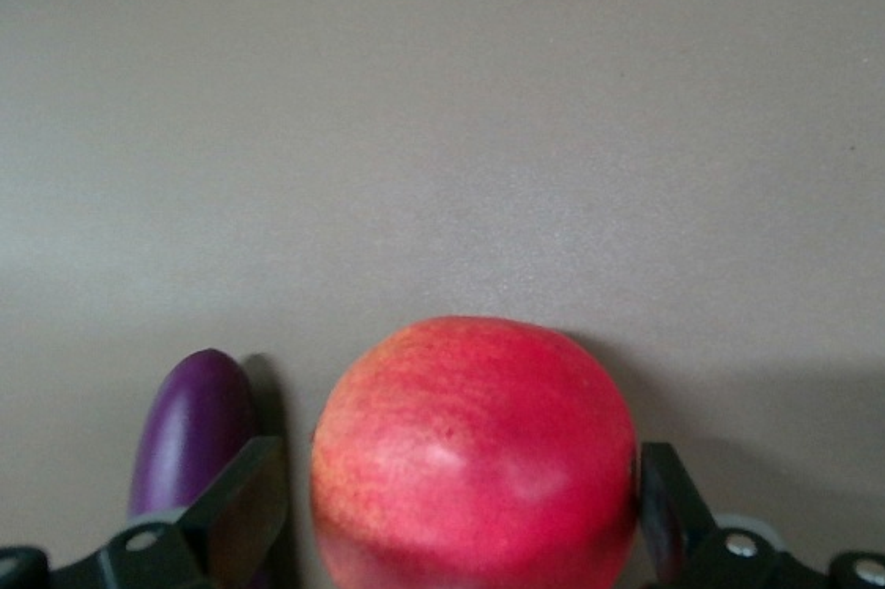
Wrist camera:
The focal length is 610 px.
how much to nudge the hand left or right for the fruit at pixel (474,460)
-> 4 mm right.
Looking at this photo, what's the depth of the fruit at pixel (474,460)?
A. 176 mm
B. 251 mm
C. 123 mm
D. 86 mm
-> C.
